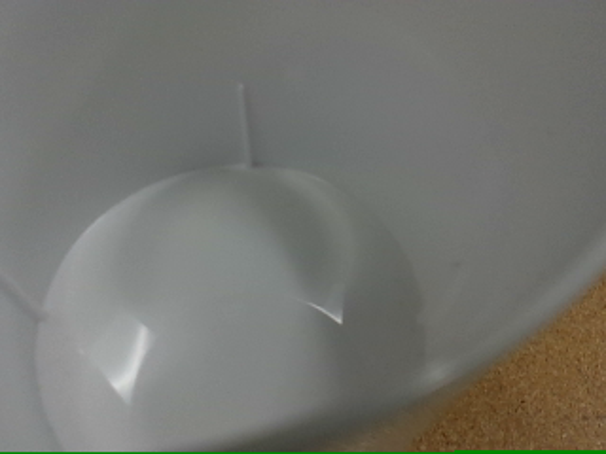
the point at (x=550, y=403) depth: 313 mm
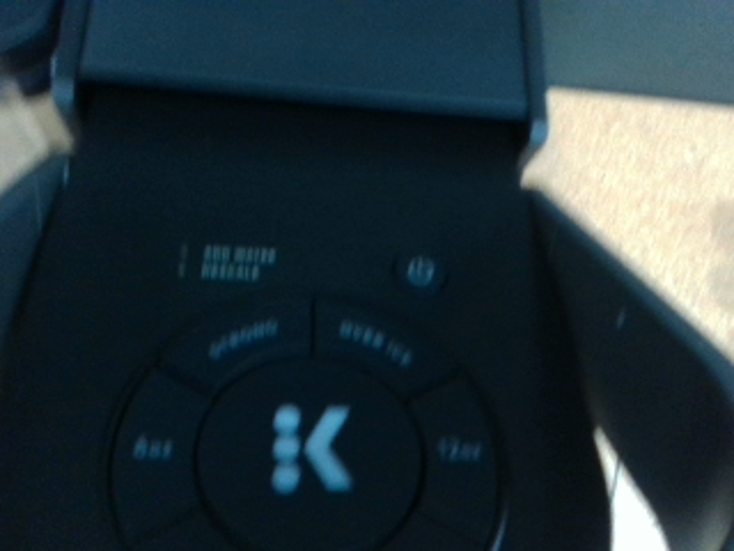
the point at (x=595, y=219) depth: 519 mm
